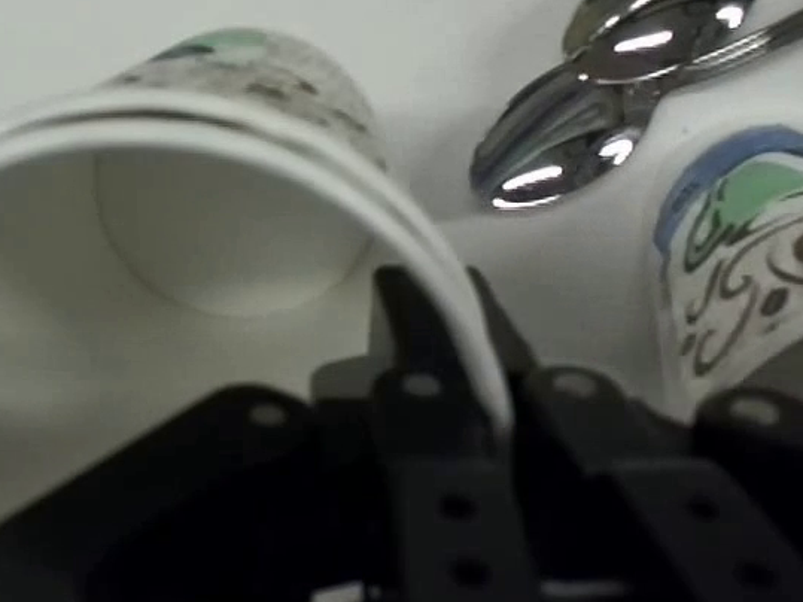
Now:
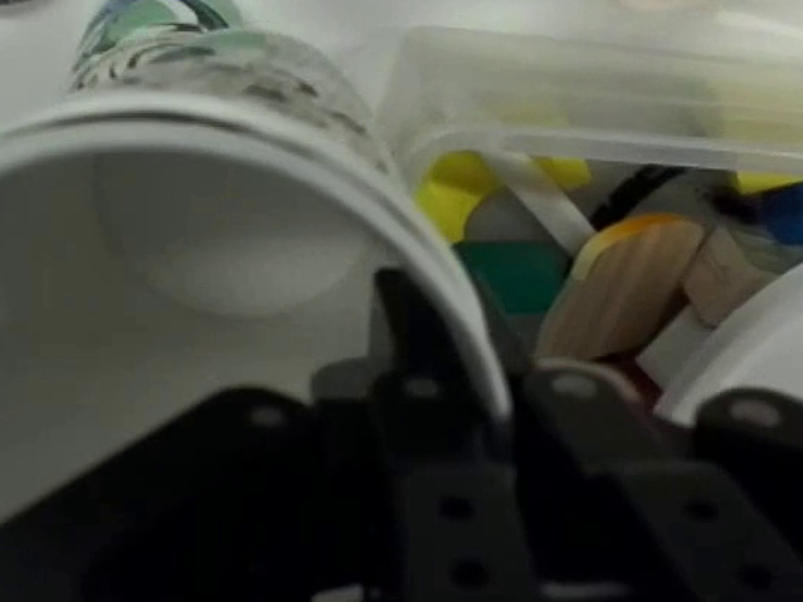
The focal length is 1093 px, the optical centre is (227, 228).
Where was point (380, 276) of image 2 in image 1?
on the gripper
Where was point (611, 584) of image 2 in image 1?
on the gripper
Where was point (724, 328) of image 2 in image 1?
out of view
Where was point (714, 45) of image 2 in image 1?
out of view
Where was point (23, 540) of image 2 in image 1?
on the gripper
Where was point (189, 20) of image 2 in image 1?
out of view
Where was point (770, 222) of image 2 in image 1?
out of view
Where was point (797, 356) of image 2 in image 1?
out of view
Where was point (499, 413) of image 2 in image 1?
on the gripper
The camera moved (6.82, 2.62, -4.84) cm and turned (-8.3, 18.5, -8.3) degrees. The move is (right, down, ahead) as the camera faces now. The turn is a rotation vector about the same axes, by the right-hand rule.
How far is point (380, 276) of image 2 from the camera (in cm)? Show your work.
In image 1: it moves with the camera, so can't triangulate
Depth ≈ 16.2 cm
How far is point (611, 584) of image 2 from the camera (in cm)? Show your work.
In image 1: it moves with the camera, so can't triangulate
Depth ≈ 9.9 cm
